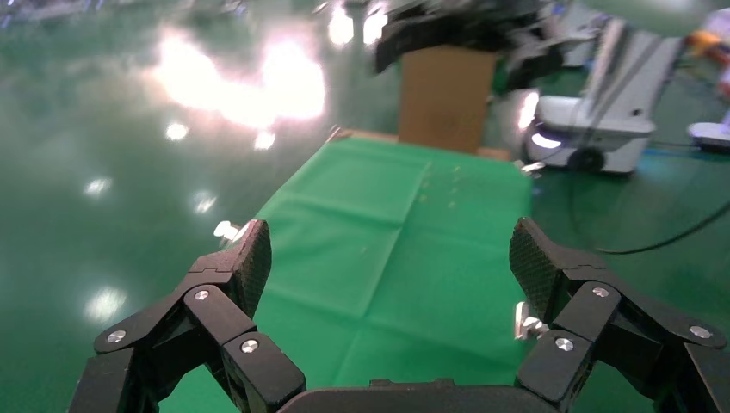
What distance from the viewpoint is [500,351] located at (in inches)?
24.43

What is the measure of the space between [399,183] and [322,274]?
365 mm

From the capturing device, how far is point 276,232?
0.810m

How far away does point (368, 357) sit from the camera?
0.597 meters

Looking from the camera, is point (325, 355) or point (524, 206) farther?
point (524, 206)

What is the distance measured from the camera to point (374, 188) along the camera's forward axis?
0.958m

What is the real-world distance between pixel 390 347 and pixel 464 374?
122mm

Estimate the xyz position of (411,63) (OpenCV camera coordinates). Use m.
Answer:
(0.221, -0.713, 1.799)

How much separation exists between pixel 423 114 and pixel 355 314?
4.916 feet

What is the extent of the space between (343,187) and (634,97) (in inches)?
81.71

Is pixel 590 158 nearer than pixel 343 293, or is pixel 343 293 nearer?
pixel 343 293

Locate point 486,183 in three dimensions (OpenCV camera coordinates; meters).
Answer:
(0.325, -0.074, 1.005)

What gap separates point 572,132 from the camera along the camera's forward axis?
2317 millimetres

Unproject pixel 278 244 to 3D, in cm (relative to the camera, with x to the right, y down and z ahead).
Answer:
(-18.2, 7.0, 78.1)

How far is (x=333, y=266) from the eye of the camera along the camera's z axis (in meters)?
0.742

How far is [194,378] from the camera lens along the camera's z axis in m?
0.553

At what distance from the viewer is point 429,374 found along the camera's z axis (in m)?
0.580

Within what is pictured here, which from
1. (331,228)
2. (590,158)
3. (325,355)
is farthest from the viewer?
(590,158)

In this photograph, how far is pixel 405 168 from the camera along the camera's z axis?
1.040m

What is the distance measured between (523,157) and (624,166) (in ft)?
1.966

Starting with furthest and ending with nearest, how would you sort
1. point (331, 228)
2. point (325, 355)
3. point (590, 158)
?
point (590, 158)
point (331, 228)
point (325, 355)

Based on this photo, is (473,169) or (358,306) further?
(473,169)

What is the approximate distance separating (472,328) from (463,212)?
0.324 meters
